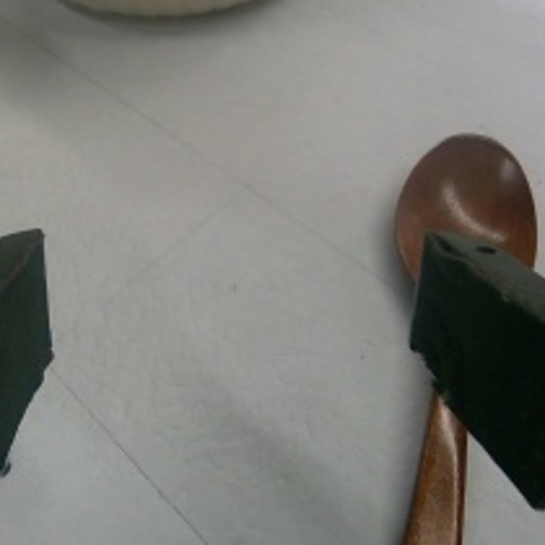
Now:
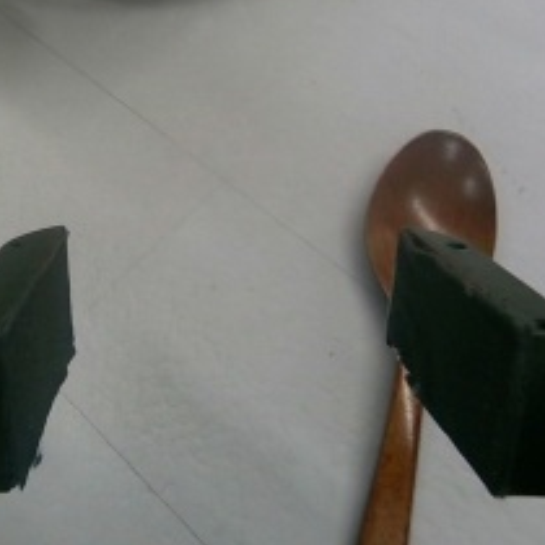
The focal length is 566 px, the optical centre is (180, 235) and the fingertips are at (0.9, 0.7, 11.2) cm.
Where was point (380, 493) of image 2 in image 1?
[423, 503]
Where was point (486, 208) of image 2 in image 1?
[524, 212]
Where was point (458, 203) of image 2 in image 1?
[492, 206]
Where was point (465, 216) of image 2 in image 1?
[502, 219]
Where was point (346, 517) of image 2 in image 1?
[384, 532]
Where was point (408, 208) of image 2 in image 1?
[439, 211]
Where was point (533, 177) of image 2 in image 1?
out of view
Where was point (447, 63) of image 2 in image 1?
[470, 85]
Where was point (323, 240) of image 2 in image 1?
[349, 242]
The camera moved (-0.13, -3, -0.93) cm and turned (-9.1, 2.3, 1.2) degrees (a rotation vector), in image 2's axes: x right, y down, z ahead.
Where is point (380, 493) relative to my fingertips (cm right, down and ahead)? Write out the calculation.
In image 1: (423, 503)
Lens distortion: small
With the camera's turn undone = (423, 503) rotated by (9.1, -2.3, -1.2) degrees = (388, 392)
Parallax in y = 392 - 493 = -101 px
Pixels from centre = 392 - 235 = 157 px
Depth = (focal length * move down - pixels from centre * move ahead) / parallax = (566 * (-3) - 157 * (-0.93)) / (-101) = (-1698 - (-146.01)) / (-101) = -1551.99 / (-101) = 15.4 cm
Right of the camera = (x - centre x) * depth / focal length = (380 - 180) * 15.4 / 566 = 5.4 cm
Down from the camera = (y - centre y) * depth / focal length = (493 - 235) * 15.4 / 566 = 7.0 cm
Offset = (right, down, depth) - fingertips = (5.4, 7.0, 15.4) - (0.9, 0.7, 11.2) = (4.5, 6.3, 4.2) cm
Between the fingers? no
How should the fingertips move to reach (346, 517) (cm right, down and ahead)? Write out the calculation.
In image 1: (384, 532)
Lens distortion: small
With the camera's turn undone = (384, 532) rotated by (9.1, -2.3, -1.2) degrees = (351, 419)
Parallax in y = 419 - 517 = -98 px
Pixels from centre = 419 - 235 = 184 px
Depth = (focal length * move down - pixels from centre * move ahead) / parallax = (566 * (-3) - 184 * (-0.93)) / (-98) = (-1698 - (-171.12)) / (-98) = -1526.88 / (-98) = 15.6 cm
Right of the camera = (x - centre x) * depth / focal length = (346 - 180) * 15.6 / 566 = 4.6 cm
Down from the camera = (y - centre y) * depth / focal length = (517 - 235) * 15.6 / 566 = 7.8 cm
Offset = (right, down, depth) - fingertips = (4.6, 7.8, 15.6) - (0.9, 0.7, 11.2) = (3.7, 7.1, 4.4) cm
Between the fingers? no
